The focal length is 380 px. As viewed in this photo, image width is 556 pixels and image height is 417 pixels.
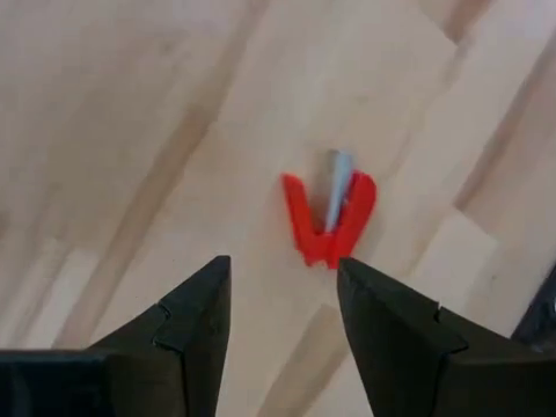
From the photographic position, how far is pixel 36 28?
0.351ft

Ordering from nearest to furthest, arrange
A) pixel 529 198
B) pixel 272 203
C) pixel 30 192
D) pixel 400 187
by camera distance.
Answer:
pixel 30 192 < pixel 272 203 < pixel 400 187 < pixel 529 198

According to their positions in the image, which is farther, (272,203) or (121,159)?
(272,203)

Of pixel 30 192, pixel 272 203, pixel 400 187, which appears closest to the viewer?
pixel 30 192

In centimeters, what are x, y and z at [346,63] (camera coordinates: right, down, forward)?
(2.7, -5.8, 15.3)

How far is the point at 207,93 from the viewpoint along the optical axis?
13.3 centimetres

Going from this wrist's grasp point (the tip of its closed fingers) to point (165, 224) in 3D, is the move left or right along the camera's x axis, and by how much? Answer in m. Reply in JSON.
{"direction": "left", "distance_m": 0.044}

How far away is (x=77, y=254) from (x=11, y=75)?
0.06 m

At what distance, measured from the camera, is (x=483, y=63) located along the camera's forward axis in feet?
0.60

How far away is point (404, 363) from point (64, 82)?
0.12 meters

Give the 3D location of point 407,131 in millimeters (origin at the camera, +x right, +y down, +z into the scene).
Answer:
(58, -35, 174)

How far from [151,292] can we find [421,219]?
5.19 inches

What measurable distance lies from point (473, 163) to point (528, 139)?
40 mm

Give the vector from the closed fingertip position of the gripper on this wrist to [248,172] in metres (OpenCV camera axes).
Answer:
(-0.013, -0.034, 0.037)

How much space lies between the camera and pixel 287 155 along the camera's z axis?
0.499 ft

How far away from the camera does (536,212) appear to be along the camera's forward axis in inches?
8.96

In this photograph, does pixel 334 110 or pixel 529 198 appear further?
pixel 529 198

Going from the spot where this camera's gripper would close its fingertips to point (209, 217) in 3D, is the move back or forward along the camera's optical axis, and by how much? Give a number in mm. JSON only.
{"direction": "forward", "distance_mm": 35}

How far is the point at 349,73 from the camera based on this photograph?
155mm

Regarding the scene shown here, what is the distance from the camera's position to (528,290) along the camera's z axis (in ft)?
0.80

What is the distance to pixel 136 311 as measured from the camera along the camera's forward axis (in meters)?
0.14

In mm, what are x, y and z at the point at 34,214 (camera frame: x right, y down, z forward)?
(-81, 2, 119)

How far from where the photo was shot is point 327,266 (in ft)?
0.57

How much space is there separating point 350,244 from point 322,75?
2.70 inches

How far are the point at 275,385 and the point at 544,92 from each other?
0.669 feet

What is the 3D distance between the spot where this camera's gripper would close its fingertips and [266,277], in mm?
53

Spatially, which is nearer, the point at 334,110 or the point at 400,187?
the point at 334,110
